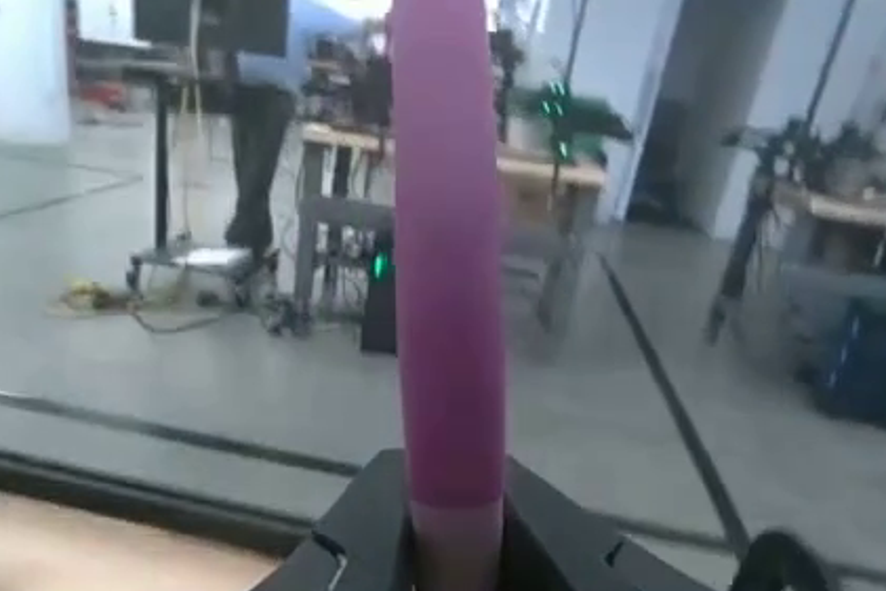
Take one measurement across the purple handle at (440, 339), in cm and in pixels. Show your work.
Physical size ~ 1.1 cm
Edges: (398, 341), (501, 338)
Size in the image = sqrt((501 - 398)**2 + (341 - 338)**2) = 103 px
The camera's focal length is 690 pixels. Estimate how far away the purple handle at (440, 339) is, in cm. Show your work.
Depth = focal length * physical size / size in the image = 690 * 1.1 / 103 = 7.4 cm
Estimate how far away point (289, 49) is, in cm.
293.8
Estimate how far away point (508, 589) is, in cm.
8.5
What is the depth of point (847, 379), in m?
2.89
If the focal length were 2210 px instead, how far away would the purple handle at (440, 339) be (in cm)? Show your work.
Depth = focal length * physical size / size in the image = 2210 * 1.1 / 103 = 23.6 cm
